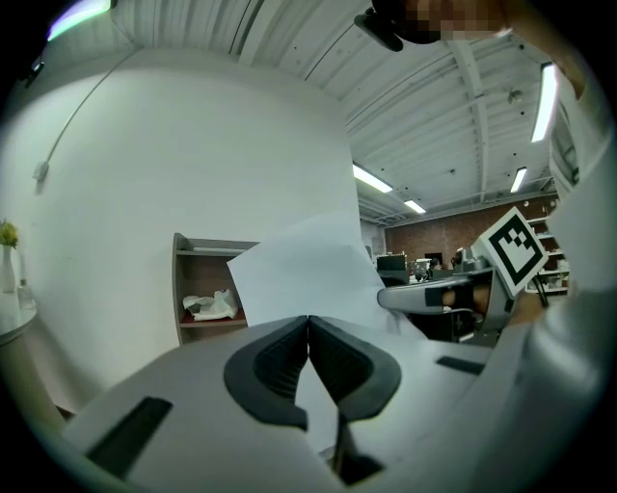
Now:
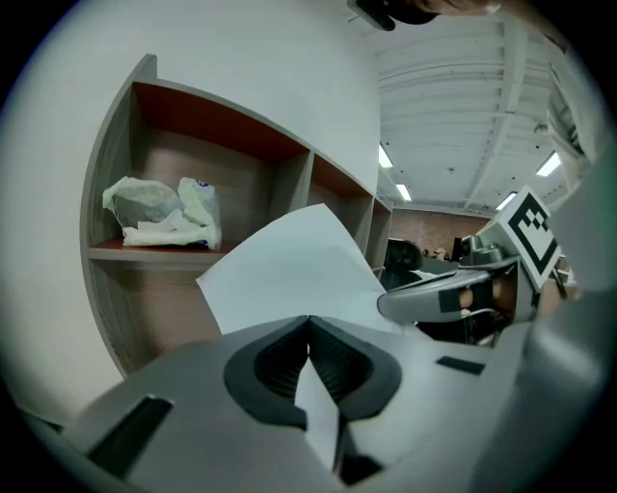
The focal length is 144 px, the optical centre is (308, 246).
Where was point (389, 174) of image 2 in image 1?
[395, 194]
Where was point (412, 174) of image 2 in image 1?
[417, 188]
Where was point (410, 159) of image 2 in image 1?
[409, 175]
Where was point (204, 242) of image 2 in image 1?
[229, 316]
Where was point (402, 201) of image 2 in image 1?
[418, 215]
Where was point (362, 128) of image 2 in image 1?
[332, 191]
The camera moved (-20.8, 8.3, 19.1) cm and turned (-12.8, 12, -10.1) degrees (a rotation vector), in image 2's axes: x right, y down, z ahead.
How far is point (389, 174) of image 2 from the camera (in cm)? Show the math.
Same point in image 1: (395, 194)
Lens distortion: too large to triangulate
Estimated depth ≈ 284.3 cm
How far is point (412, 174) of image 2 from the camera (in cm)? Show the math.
Same point in image 1: (417, 188)
Lens distortion: too large to triangulate
Estimated depth ≈ 262.1 cm
